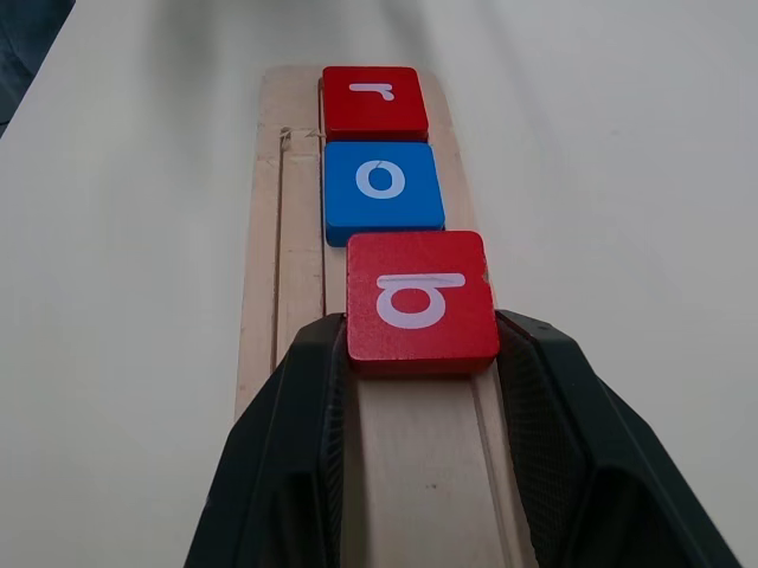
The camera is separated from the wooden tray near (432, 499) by 3.4 in.
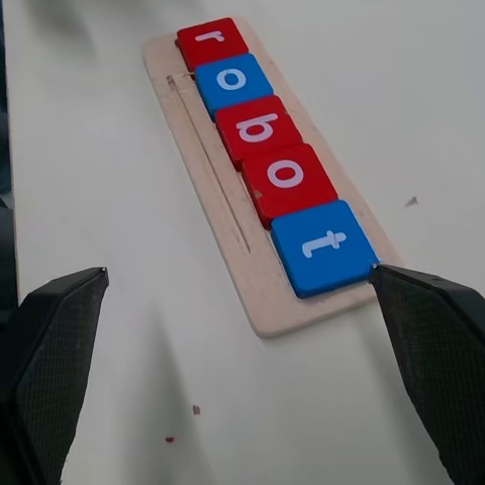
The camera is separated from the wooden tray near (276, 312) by 5.8 in.
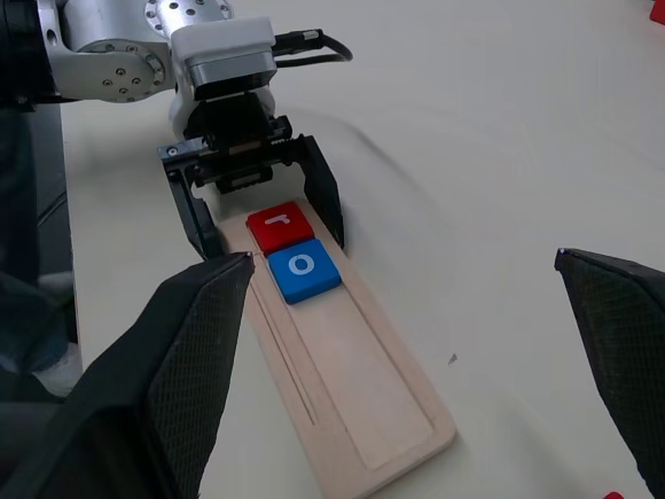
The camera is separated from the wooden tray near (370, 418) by 7.9 in.
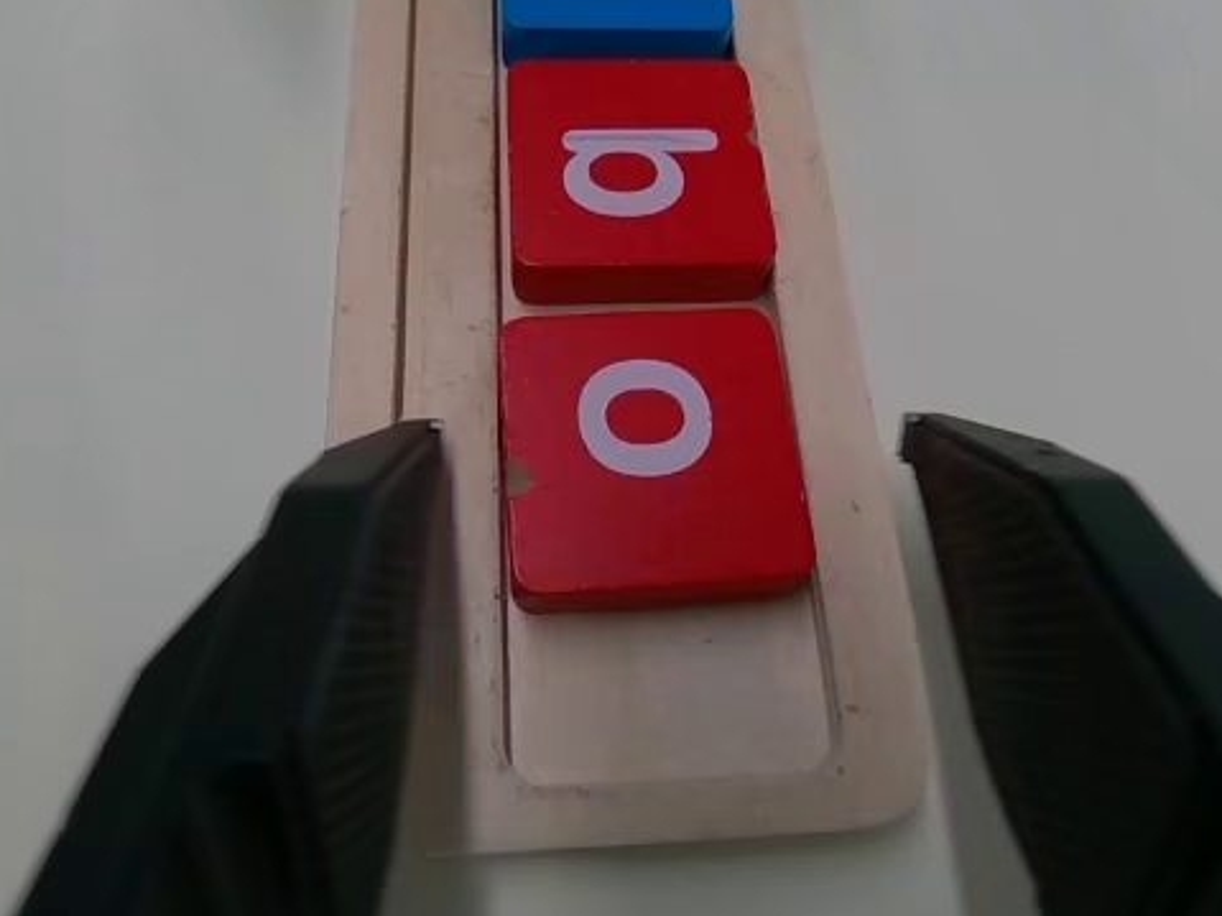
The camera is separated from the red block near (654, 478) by 4.1 in.
